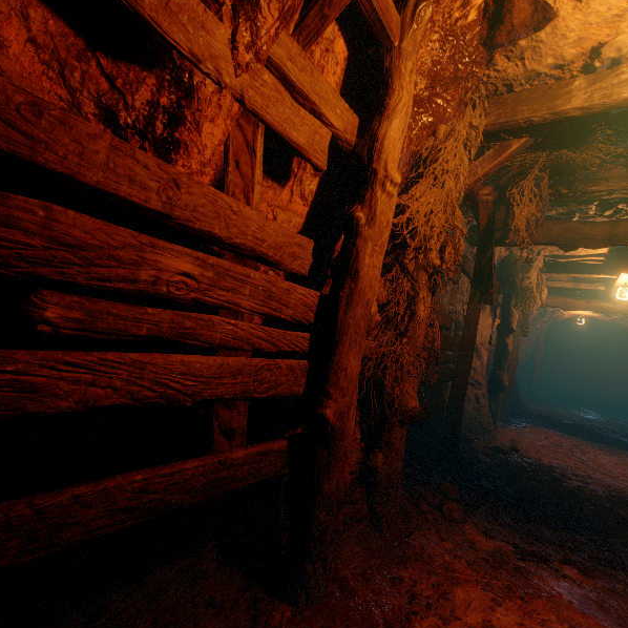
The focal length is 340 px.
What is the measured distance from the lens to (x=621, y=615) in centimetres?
256

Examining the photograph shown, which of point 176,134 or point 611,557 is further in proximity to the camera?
point 611,557

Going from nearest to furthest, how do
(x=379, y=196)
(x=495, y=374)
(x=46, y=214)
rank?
(x=46, y=214)
(x=379, y=196)
(x=495, y=374)

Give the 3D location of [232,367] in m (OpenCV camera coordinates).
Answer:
(-0.44, 0.29, 1.81)

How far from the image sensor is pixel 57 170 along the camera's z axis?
111 centimetres

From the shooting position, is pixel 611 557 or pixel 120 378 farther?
pixel 611 557

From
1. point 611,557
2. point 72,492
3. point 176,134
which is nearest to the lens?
point 72,492

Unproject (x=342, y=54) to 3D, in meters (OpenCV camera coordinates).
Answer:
(0.21, -1.91, 2.47)

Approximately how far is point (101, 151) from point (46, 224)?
32 centimetres

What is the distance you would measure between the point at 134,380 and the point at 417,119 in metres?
3.15

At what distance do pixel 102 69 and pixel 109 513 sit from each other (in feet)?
5.95

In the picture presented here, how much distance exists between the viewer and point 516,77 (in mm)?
3287

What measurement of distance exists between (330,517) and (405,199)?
8.71 feet

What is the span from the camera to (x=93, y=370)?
4.21 ft

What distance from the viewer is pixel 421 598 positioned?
247 cm

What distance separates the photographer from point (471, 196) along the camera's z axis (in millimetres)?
4426

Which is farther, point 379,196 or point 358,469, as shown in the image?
point 358,469

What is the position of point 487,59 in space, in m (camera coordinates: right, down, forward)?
(1.57, -2.31, 3.04)

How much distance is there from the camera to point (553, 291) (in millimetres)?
12048

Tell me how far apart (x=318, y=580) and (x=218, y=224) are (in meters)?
2.38

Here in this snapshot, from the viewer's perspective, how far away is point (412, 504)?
3722 mm

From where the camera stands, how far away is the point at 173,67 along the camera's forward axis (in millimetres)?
1478

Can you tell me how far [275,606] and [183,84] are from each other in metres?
3.05
